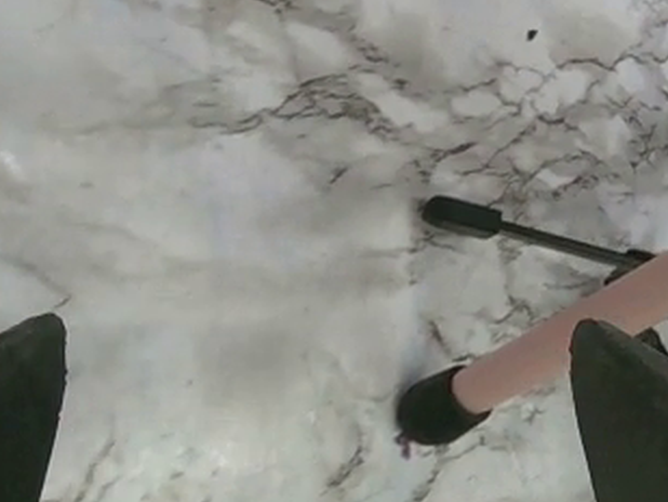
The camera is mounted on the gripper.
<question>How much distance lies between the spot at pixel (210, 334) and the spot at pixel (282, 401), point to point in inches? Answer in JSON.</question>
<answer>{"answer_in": 1.2}</answer>
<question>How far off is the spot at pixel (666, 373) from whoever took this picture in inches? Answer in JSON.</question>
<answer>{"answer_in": 4.4}</answer>
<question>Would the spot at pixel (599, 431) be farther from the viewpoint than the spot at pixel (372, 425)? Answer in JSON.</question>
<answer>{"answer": false}</answer>
